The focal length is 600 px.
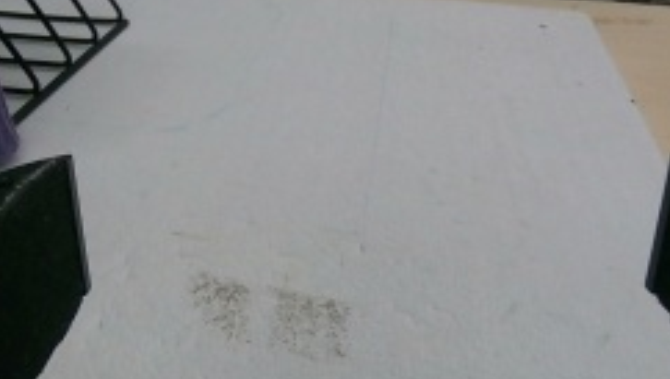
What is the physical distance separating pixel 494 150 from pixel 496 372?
11.5cm

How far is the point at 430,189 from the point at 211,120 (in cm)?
10.5

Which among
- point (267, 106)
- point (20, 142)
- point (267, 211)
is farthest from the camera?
point (267, 106)

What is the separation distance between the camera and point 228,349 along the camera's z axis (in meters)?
0.174

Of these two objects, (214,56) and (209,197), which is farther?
(214,56)

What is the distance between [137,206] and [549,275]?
0.149 metres

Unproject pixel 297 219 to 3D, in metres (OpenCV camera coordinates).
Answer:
(-0.014, 0.011, 0.221)

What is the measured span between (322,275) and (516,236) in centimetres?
7.3

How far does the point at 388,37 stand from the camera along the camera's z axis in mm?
357

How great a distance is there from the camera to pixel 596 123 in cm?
28.6

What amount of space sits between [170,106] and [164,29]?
9.8 centimetres

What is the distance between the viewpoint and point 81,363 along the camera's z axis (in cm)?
16.7

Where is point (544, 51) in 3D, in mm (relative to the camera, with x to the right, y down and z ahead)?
(119, -80, 348)

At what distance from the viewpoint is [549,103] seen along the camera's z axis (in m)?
0.299

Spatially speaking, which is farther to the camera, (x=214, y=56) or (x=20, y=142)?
(x=214, y=56)

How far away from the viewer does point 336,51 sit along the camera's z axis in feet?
1.109

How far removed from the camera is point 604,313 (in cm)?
19.3

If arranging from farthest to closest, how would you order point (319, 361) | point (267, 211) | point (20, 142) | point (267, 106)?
point (267, 106) > point (20, 142) > point (267, 211) > point (319, 361)

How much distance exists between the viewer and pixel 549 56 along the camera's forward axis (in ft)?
1.126

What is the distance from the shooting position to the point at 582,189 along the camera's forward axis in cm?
24.4

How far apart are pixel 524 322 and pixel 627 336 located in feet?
0.098

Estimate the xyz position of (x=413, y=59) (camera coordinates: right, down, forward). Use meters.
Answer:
(0.043, -0.072, 0.333)

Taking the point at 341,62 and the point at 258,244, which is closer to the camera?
the point at 258,244
